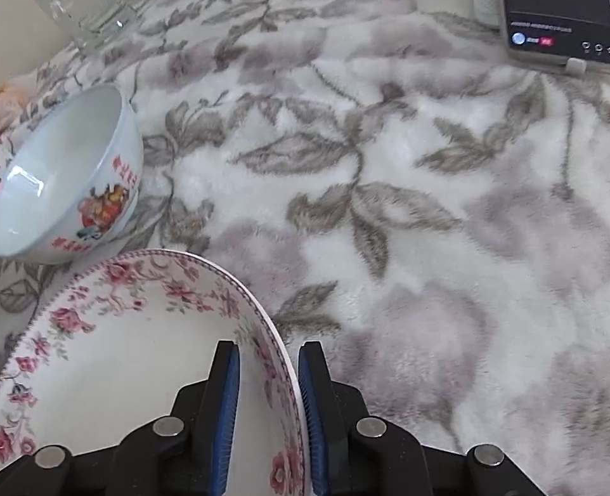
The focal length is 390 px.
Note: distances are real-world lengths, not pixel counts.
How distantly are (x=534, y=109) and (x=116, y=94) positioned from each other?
21.4 centimetres

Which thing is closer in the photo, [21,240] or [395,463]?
[395,463]

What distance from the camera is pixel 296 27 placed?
0.784 feet

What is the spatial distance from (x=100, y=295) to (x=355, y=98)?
15.9 cm

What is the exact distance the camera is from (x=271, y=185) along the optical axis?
182mm

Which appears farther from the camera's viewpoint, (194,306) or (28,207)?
(28,207)

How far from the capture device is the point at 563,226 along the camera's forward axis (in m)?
0.129

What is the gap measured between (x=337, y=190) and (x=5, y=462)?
0.218 m

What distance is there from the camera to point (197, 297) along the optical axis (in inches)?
5.90

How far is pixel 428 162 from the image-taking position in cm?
16.0

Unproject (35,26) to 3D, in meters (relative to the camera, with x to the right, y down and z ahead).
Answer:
(-0.402, -0.347, 0.419)

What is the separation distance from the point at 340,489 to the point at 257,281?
0.106m

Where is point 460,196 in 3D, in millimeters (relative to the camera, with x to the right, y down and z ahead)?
(63, -21, 148)

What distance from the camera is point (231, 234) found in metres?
0.177

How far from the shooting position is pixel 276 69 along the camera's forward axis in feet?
0.722

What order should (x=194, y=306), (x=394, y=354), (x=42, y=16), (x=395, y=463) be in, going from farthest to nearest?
(x=42, y=16), (x=194, y=306), (x=394, y=354), (x=395, y=463)

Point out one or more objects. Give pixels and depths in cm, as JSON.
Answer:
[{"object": "grey-leaf fleece cloth", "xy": [479, 247], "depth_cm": 13.7}]

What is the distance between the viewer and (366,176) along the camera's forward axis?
0.166m
